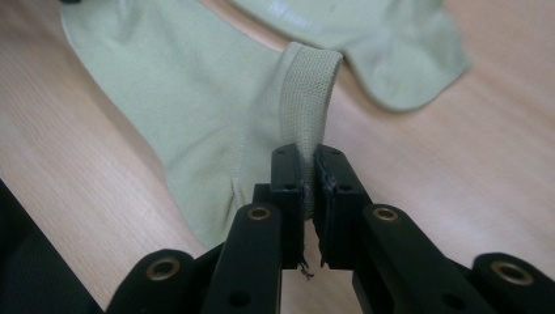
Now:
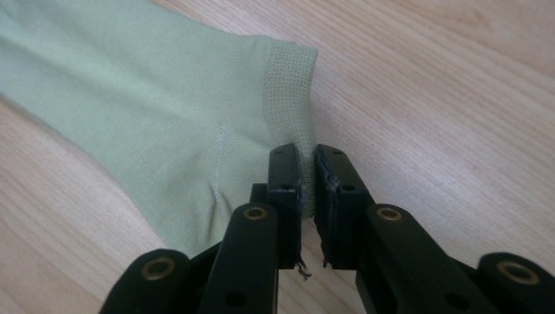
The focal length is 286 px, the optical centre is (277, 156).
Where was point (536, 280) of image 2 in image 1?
on the gripper
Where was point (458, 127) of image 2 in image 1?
out of view
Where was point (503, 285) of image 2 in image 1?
on the gripper
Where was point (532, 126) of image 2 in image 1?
out of view
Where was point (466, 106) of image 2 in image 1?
out of view
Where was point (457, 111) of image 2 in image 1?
out of view
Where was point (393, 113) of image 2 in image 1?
[514, 32]
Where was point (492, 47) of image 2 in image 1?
out of view
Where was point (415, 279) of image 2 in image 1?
on the gripper
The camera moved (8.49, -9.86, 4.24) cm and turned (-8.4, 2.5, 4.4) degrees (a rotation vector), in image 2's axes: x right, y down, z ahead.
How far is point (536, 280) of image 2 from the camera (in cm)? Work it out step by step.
Match in image 1: it moves with the camera, so can't triangulate
Estimated depth: about 5.4 cm
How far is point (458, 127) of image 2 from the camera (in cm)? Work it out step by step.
Match in image 1: out of view, so can't triangulate
Estimated depth: about 13.4 cm
